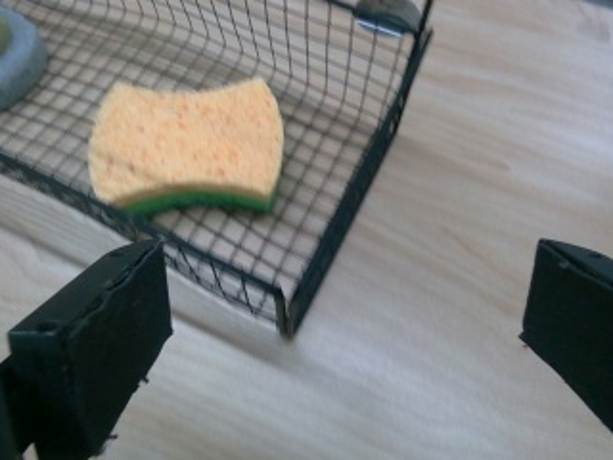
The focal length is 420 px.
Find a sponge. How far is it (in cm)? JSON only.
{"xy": [186, 148], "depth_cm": 21.7}
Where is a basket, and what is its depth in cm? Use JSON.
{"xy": [336, 52], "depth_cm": 28.7}
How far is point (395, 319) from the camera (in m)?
0.209
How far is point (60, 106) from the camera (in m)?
0.260
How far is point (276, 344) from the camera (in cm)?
20.2
